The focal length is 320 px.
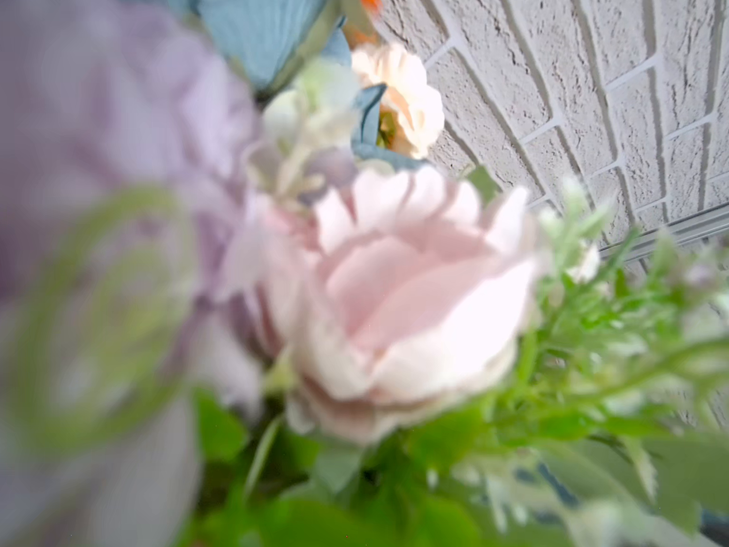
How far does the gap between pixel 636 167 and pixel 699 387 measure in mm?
553

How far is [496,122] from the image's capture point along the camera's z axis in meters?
0.398

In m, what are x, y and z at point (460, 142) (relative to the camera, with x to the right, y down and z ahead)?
(0.120, -0.153, 0.415)

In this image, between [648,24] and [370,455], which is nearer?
[370,455]

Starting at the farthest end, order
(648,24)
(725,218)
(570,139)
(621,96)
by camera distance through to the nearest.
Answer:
(725,218) > (570,139) > (621,96) > (648,24)

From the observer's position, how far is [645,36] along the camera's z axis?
0.332m

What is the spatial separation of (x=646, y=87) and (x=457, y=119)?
211 millimetres

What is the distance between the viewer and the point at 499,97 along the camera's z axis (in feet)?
1.216

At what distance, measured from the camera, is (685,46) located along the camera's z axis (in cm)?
34.5

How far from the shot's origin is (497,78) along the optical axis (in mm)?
350

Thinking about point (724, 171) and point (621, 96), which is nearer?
point (621, 96)

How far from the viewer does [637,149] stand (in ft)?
1.515

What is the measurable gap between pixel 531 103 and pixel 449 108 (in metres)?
0.097

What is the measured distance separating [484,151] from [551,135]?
85 mm

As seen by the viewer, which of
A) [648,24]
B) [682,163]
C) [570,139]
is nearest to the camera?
[648,24]

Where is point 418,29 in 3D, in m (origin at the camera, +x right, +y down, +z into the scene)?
(0.049, -0.206, 0.302)

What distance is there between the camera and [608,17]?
0.314 metres

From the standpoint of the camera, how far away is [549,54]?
0.336 meters

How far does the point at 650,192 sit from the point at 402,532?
69.2 centimetres

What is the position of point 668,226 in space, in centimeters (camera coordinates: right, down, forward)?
(58.4, -8.2, 63.5)

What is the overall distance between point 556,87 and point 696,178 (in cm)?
35.8

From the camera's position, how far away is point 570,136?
0.429 meters

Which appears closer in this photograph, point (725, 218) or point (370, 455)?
point (370, 455)
